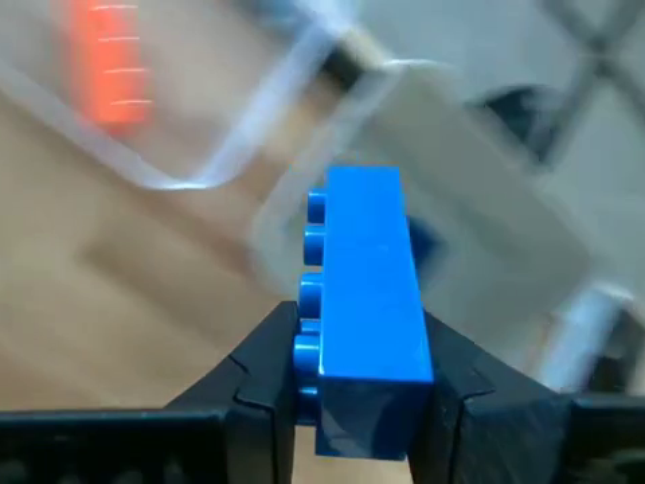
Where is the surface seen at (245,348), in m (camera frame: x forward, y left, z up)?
(0.077, 0.014, -0.019)

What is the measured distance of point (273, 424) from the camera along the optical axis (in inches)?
2.48

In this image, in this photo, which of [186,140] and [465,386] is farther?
[186,140]

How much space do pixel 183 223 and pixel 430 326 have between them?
0.202 meters

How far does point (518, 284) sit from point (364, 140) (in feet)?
0.520

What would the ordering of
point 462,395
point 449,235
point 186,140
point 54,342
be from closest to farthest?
point 462,395 < point 54,342 < point 186,140 < point 449,235

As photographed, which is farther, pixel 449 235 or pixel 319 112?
pixel 449 235

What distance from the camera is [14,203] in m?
0.225

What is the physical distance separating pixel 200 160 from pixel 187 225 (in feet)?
0.133

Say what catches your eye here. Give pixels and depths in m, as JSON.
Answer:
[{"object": "blue brick", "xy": [362, 296], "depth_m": 0.081}]

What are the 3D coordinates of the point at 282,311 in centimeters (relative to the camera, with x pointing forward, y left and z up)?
(9.8, 0.9, -1.5)

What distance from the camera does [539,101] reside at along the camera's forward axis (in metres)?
0.315

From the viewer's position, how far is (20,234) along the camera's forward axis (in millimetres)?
225

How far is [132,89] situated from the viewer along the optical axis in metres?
0.216

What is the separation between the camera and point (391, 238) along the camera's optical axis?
0.308ft

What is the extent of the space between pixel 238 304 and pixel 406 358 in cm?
20.9

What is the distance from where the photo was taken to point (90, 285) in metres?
0.238

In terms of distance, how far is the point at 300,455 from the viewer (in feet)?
0.922
